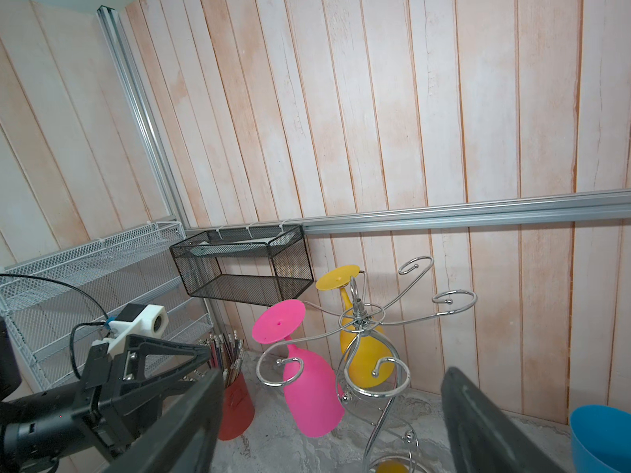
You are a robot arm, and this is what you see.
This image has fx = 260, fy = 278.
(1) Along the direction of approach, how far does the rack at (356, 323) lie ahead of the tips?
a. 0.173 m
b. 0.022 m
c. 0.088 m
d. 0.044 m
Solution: a
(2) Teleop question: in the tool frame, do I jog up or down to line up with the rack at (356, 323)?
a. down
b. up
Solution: a
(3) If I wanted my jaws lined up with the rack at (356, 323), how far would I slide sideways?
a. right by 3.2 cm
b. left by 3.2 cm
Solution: a
